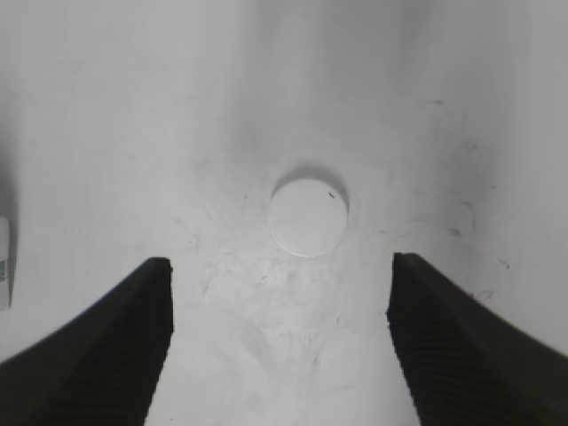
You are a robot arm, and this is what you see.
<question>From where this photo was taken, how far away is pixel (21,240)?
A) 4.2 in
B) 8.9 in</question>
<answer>B)</answer>
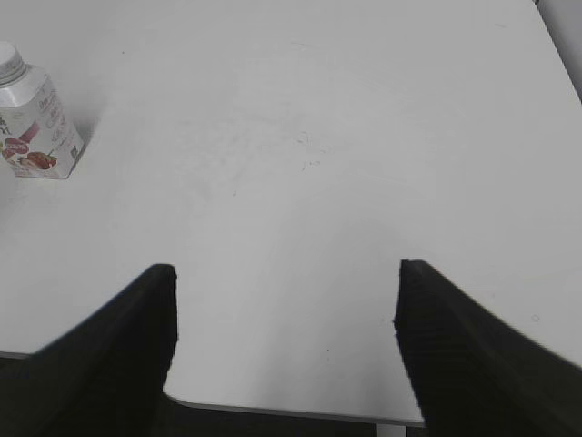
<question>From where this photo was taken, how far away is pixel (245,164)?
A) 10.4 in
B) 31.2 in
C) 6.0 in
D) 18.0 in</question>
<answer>D)</answer>
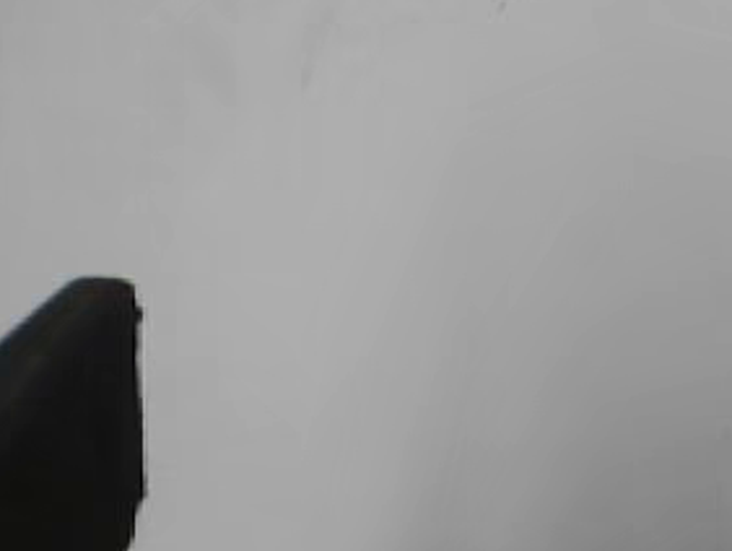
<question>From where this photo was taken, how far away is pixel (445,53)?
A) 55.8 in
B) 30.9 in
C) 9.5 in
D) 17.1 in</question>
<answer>D)</answer>
